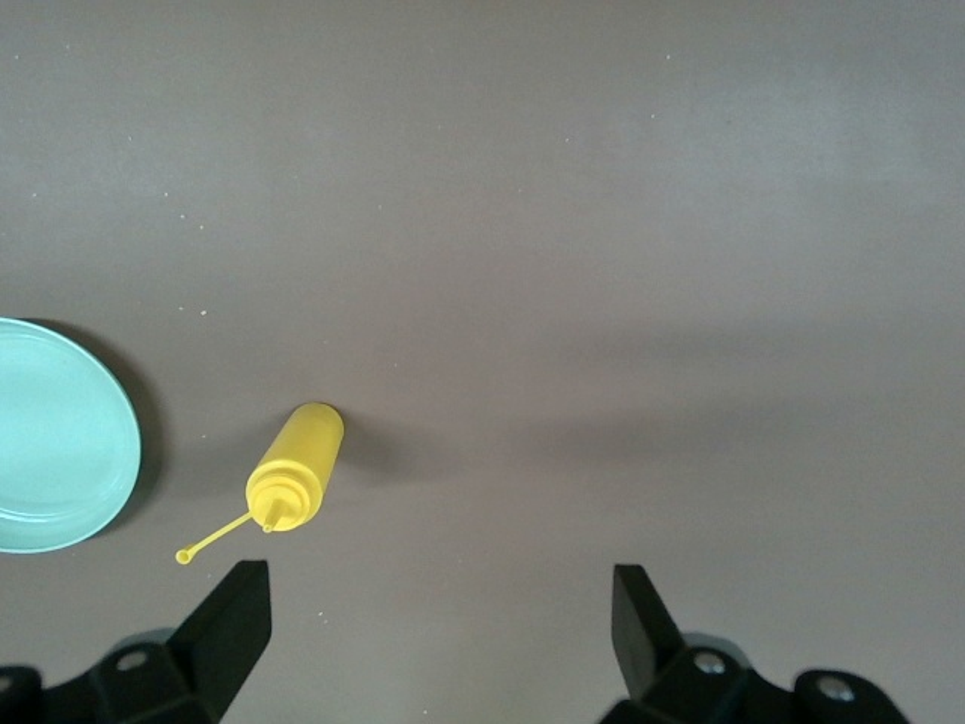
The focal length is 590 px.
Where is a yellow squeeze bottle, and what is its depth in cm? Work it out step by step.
Location: (297, 468)
Edges: (249, 479), (303, 523)
Span in pixels = √((303 - 249)² + (523 - 479)²) = 70 px
True span ≈ 4.5 cm
Depth = focal length × true span / span in pixels = 590 × 4.5 / 70 = 37.9 cm
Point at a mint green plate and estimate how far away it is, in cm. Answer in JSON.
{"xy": [53, 453], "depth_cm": 48.8}
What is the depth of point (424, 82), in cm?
45.4
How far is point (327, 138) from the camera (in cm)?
45.7
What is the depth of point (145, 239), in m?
0.46
